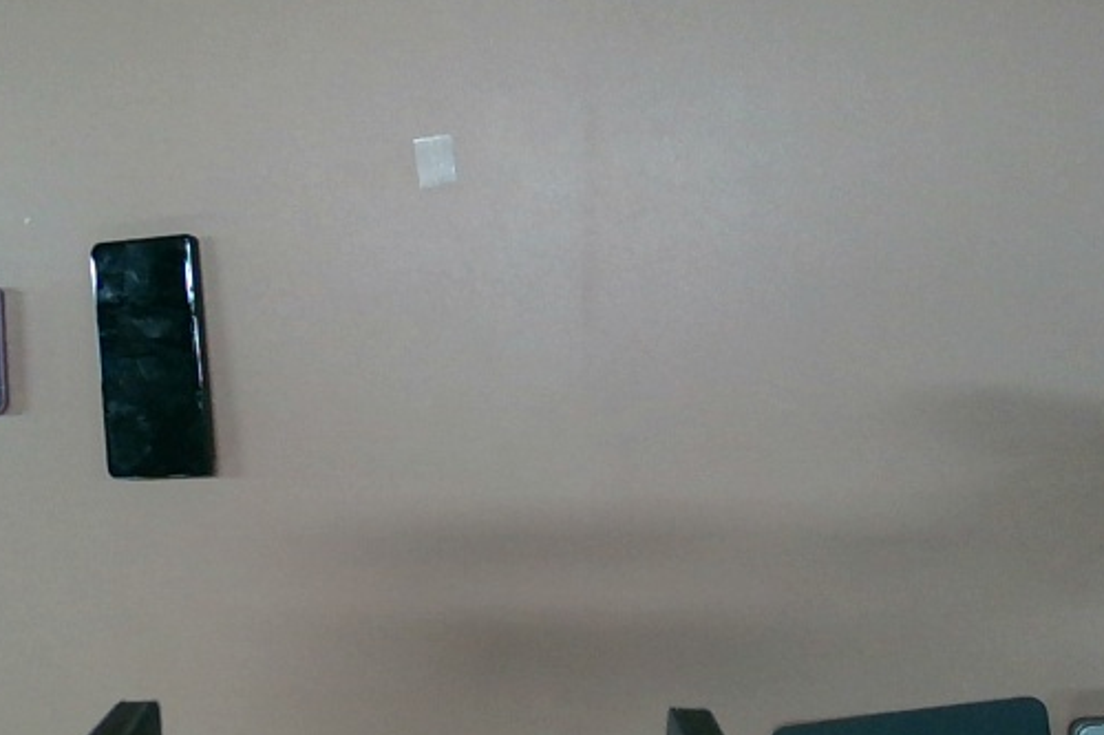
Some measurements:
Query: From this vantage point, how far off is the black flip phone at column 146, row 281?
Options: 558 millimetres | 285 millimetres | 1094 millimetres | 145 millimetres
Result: 558 millimetres
